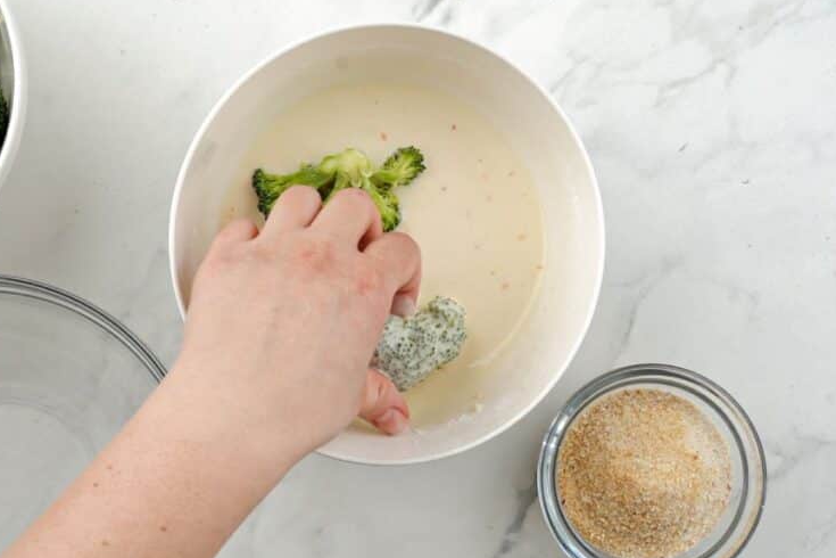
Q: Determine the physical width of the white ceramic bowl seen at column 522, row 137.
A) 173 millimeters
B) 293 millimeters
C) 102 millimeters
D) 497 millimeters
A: A) 173 millimeters
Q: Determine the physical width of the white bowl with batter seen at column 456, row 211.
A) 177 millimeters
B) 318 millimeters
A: A) 177 millimeters
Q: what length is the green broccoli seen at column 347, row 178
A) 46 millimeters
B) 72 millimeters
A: B) 72 millimeters
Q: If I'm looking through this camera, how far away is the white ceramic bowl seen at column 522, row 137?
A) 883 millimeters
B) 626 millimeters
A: B) 626 millimeters
